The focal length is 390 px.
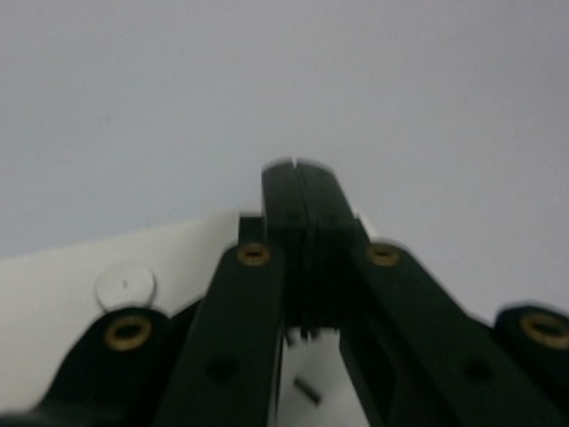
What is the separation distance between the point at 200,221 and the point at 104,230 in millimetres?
51

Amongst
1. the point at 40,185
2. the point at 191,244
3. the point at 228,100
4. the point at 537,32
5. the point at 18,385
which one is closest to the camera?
the point at 18,385

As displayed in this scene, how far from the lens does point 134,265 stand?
9.9 cm

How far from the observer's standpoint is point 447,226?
0.541 ft

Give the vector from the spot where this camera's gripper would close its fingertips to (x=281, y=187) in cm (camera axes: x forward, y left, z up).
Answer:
(-1.2, 0.0, 0.2)

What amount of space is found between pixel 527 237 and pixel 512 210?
14 mm

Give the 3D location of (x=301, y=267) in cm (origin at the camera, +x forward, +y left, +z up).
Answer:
(8.3, -0.3, -1.2)

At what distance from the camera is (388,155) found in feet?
0.608

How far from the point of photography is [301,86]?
20.7 cm

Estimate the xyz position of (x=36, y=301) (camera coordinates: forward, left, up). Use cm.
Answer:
(9.1, 6.1, -2.2)

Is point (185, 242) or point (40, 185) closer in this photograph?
point (185, 242)

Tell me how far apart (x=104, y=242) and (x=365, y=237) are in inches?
2.72

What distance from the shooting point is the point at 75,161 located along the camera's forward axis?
0.157 metres

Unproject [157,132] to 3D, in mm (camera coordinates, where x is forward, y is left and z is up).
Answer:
(173, 58, 37)

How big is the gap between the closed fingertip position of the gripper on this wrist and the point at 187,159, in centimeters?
7.5

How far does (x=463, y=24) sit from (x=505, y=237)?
0.180 m

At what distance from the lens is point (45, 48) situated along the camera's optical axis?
19.6 cm

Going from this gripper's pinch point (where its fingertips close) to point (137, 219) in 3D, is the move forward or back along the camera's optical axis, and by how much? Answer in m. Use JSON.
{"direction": "forward", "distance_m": 0.037}

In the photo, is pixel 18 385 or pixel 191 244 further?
pixel 191 244

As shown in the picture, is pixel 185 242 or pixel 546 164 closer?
pixel 185 242

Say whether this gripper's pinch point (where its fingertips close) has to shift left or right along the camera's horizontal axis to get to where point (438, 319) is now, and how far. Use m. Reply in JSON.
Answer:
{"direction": "right", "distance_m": 0.024}

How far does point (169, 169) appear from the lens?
0.162m

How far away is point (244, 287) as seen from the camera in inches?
2.61

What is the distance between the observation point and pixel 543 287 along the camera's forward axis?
0.506 ft

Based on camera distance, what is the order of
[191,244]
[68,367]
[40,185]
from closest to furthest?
[68,367] < [191,244] < [40,185]

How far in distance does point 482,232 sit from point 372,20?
166 mm
